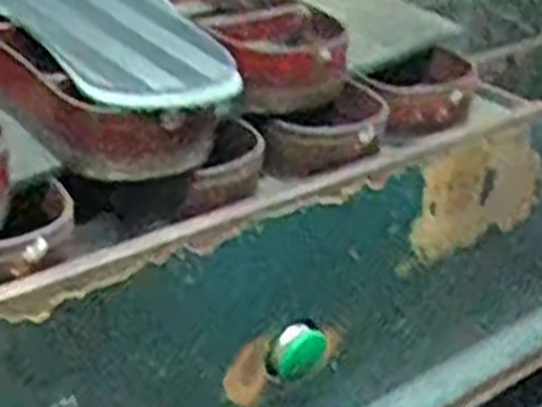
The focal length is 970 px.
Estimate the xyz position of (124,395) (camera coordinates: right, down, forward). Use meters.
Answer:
(-0.079, 0.104, 0.517)

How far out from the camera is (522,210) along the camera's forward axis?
734 mm

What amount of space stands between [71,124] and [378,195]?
200 mm

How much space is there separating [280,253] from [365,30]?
0.245m

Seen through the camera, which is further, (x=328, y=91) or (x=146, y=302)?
(x=328, y=91)

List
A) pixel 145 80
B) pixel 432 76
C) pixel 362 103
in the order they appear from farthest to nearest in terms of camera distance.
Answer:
1. pixel 432 76
2. pixel 362 103
3. pixel 145 80

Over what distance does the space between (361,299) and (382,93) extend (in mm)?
136

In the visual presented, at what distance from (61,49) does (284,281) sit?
186mm

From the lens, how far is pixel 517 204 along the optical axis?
728 millimetres

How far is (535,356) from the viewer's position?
838 mm

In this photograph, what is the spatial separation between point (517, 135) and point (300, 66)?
20.0 centimetres

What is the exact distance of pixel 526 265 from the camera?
78.1 centimetres

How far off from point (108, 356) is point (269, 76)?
0.636ft

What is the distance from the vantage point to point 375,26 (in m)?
0.733

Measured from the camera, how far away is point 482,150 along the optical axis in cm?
66.3

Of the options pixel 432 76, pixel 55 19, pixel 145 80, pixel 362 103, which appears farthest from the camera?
pixel 432 76

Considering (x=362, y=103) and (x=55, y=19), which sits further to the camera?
(x=362, y=103)

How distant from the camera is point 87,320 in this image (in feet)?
1.560

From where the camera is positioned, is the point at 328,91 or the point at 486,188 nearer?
the point at 328,91

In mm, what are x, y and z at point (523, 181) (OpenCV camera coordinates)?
(186, -16, 718)

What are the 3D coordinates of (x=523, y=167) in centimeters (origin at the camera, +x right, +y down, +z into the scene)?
(18.4, -2.6, 70.9)

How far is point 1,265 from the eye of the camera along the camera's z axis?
0.447 meters

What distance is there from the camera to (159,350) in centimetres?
52.3
